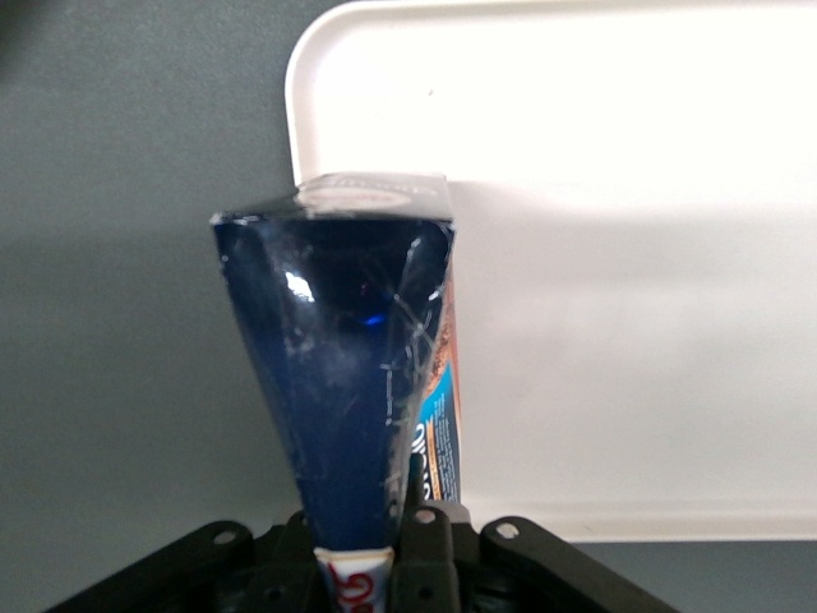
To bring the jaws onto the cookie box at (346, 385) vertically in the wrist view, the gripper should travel 54 mm up.
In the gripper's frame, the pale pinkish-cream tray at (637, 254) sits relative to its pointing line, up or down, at 68 mm up.
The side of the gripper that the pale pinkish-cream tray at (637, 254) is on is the right.
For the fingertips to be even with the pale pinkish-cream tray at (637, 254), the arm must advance 61 mm.
